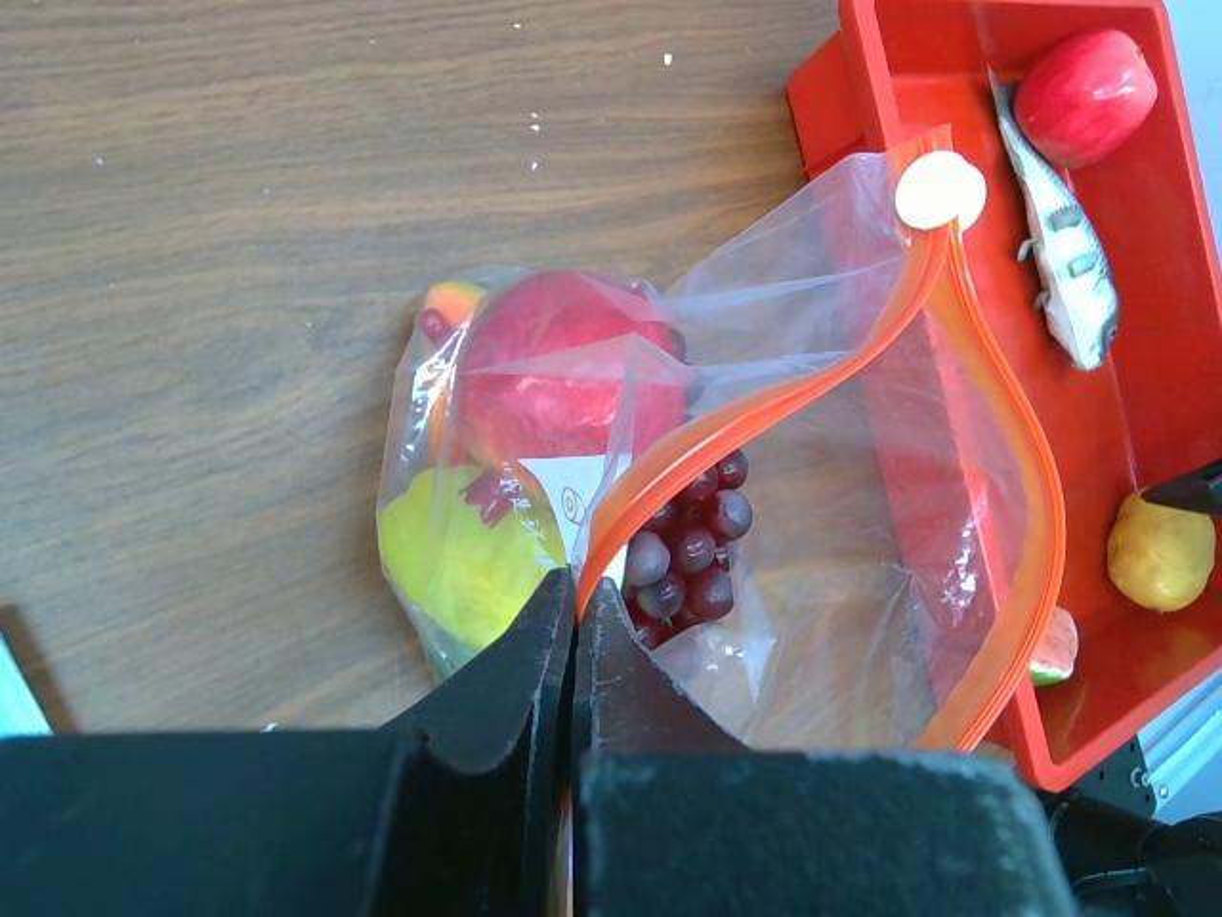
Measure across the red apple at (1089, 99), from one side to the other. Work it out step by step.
Physical span ≈ 7.3 cm
Edge pixels: (1051, 52), (1122, 140)
Span in pixels = √((1122 − 1051)² + (140 − 52)²) = 113 px
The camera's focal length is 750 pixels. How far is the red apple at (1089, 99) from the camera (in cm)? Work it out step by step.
Distance = focal length × physical span / span in pixels = 750 × 7.3 / 113 = 48.5 cm
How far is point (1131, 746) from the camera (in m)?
0.533
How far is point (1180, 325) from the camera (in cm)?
51.4
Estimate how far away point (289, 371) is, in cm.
30.9
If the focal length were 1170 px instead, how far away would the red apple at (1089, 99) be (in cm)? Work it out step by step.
Distance = focal length × physical span / span in pixels = 1170 × 7.3 / 113 = 75.6 cm
